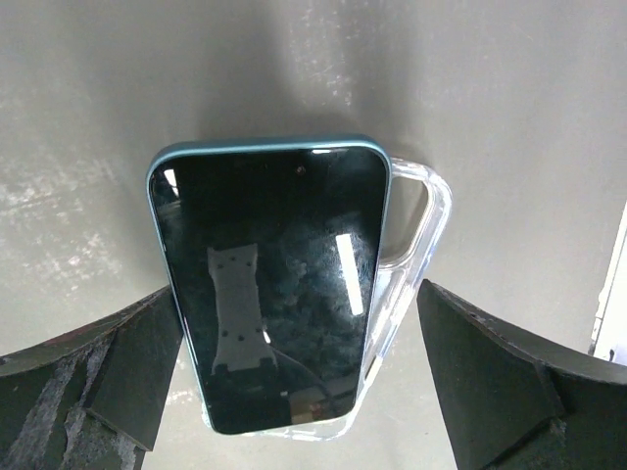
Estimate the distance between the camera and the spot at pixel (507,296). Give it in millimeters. Around 182 millimetres
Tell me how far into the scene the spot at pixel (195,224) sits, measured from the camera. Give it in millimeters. Around 113 millimetres
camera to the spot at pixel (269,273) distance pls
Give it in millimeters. Around 125 millimetres
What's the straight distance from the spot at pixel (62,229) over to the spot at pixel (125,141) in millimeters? Around 42 millimetres
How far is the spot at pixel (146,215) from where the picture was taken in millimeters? Around 136 millimetres
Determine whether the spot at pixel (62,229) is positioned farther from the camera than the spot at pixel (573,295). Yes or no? No
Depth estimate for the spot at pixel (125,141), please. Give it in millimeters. Around 121 millimetres
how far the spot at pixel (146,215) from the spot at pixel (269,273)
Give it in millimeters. Around 50 millimetres
